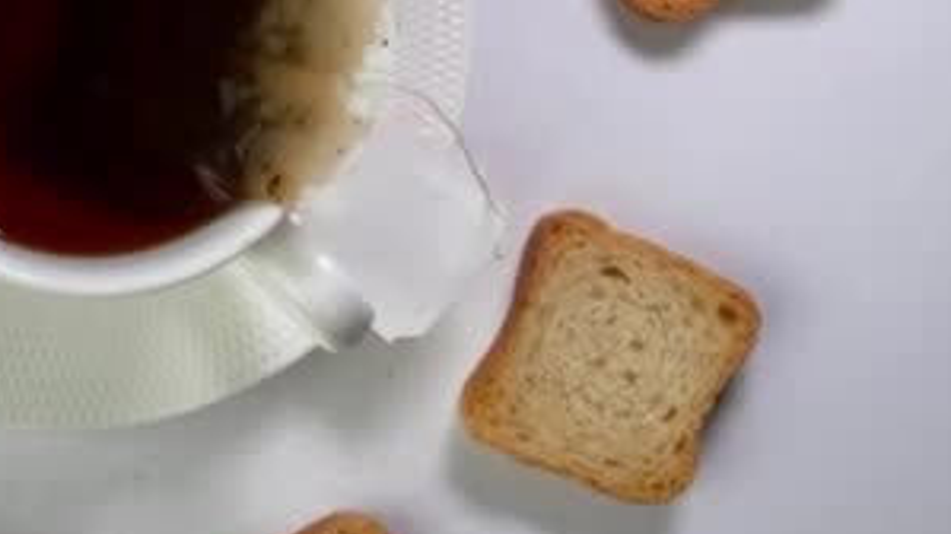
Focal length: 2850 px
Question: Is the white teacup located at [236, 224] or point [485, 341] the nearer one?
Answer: It's the white teacup located at [236, 224].

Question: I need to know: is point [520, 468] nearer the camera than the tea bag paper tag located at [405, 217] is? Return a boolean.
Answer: false

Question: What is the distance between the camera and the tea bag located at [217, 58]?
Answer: Estimated at 0.489m.

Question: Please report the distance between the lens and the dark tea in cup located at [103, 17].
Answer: 0.498m or so.

